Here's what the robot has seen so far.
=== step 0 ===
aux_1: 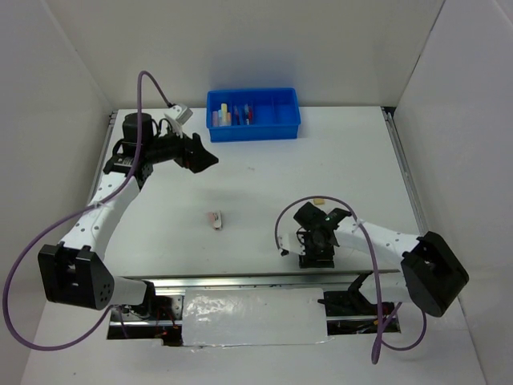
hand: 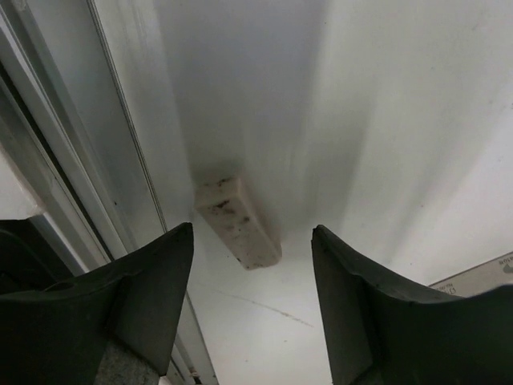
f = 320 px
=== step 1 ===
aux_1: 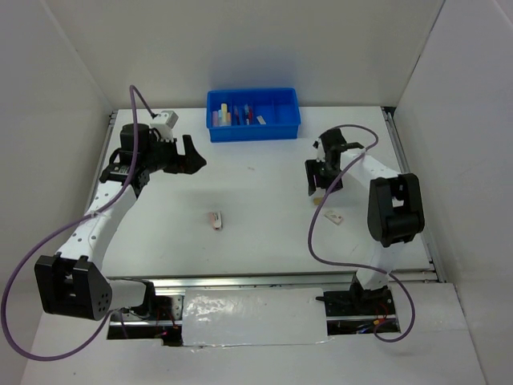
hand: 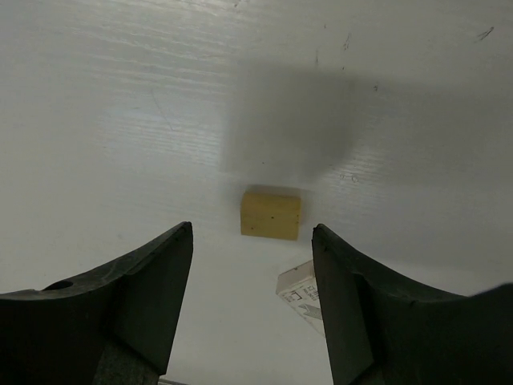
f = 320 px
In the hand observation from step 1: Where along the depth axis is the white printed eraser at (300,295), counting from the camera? Seen from the camera, the white printed eraser at (300,295) lies at a depth of 19.5 cm.
